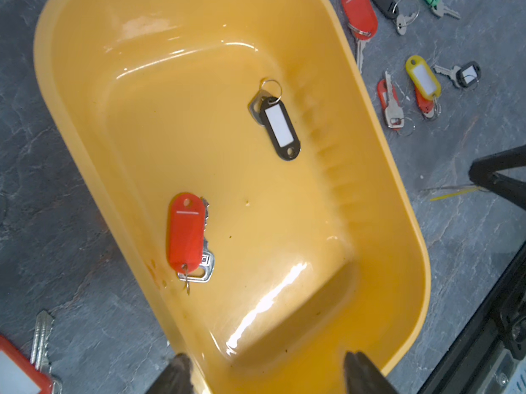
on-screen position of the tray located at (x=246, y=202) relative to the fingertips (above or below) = above
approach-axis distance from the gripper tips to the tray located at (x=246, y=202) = 12.6 cm
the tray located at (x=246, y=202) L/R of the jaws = left
